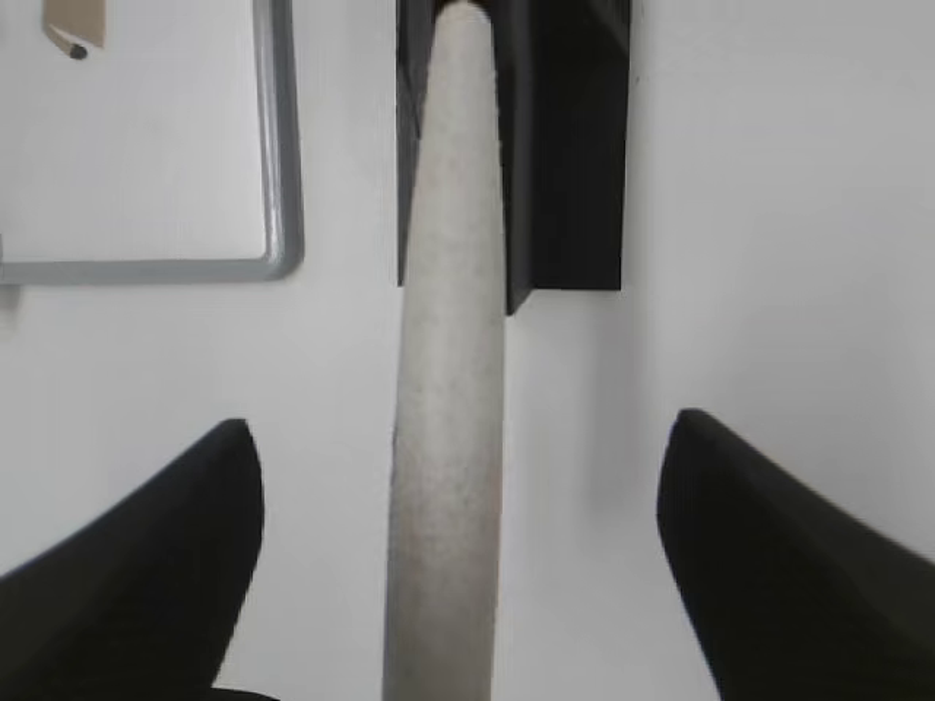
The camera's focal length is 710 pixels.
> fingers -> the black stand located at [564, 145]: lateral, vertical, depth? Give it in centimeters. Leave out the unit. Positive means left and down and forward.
(-4, -3, +14)
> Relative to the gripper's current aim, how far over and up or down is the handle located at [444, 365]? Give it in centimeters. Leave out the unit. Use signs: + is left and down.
(+0, -2)
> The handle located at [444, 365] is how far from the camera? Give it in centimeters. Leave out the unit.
11
